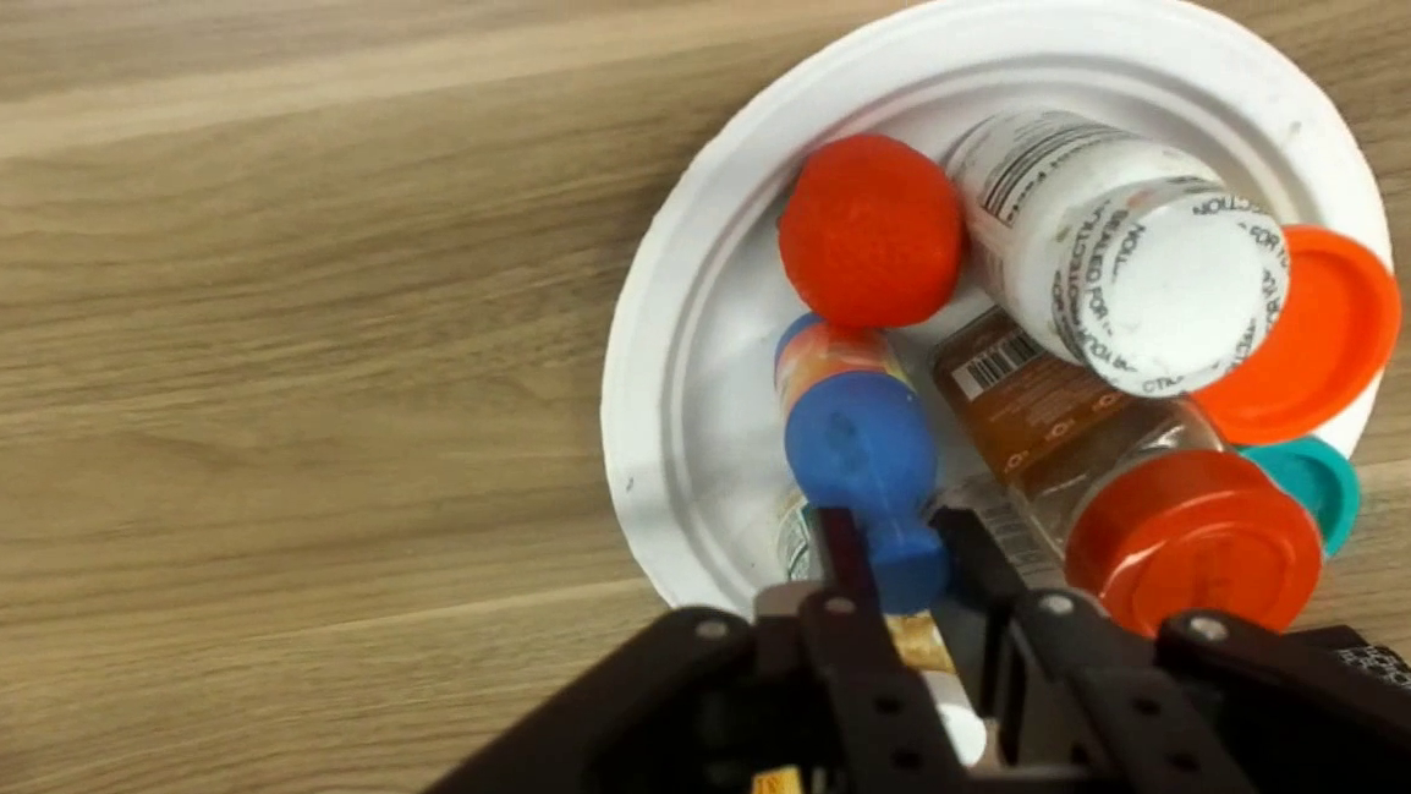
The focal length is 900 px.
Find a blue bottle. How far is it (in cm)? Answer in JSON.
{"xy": [861, 441], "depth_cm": 18.1}
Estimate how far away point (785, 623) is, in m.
0.13
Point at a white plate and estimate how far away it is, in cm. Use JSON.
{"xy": [642, 405], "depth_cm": 23.9}
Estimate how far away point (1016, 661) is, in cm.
12.5
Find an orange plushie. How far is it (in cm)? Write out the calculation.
Pixel: (872, 231)
Endpoints: (834, 327), (913, 149)
Span in pixels = sqrt((913 - 834)^2 + (327 - 149)^2) = 195 px
Actual span: about 4.3 cm
Distance from the camera = focal length * actual span / span in pixels = 900 * 4.3 / 195 = 19.8 cm
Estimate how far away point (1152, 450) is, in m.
0.17
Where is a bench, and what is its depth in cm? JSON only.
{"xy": [317, 405], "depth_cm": 25.5}
